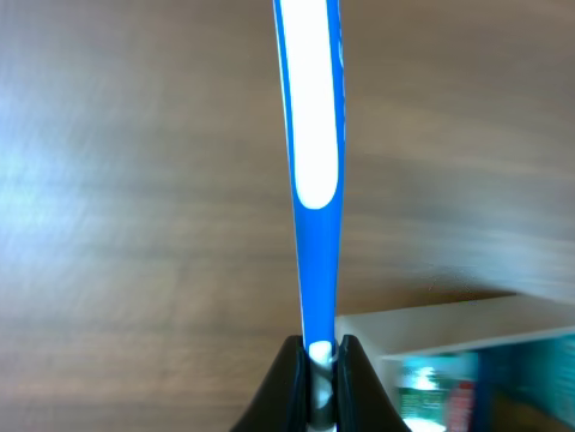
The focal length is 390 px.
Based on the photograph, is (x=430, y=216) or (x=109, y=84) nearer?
(x=109, y=84)

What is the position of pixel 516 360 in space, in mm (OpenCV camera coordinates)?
(184, 116, 293)

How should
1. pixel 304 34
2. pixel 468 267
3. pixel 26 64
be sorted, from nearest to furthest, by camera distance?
pixel 304 34 < pixel 26 64 < pixel 468 267

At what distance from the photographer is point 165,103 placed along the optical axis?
0.954 feet

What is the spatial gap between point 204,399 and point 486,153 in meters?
0.305

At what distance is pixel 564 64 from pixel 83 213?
16.82 inches

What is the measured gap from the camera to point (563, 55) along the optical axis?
0.338 m

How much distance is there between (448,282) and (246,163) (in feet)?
0.638

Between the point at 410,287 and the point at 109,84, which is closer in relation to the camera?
the point at 109,84

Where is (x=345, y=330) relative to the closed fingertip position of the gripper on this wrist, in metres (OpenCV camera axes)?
(0.038, 0.057, 0.212)

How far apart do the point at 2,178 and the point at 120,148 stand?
0.076 m

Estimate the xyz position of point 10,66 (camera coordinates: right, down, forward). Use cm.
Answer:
(-18.4, -10.0, 27.8)

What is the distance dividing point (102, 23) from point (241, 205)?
6.30 inches

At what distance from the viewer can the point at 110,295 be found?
284mm

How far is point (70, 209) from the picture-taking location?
0.282 meters

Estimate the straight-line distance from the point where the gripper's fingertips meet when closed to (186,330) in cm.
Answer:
21.8

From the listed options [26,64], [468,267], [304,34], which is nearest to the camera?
[304,34]

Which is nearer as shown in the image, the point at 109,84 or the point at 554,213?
the point at 109,84

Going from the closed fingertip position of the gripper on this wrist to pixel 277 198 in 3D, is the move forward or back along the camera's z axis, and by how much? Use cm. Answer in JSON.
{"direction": "forward", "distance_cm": 20.6}

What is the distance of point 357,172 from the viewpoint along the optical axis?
309 mm

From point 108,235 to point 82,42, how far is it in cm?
13.5

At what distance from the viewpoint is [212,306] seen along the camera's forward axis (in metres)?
0.293

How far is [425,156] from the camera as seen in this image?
317 millimetres

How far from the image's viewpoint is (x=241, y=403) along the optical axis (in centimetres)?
29.5

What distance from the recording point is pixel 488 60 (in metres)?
0.326

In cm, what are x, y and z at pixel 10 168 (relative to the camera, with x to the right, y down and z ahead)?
(-18.4, -3.2, 27.7)

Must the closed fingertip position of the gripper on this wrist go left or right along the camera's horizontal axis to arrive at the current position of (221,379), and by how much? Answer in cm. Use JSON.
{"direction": "left", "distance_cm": 5.7}
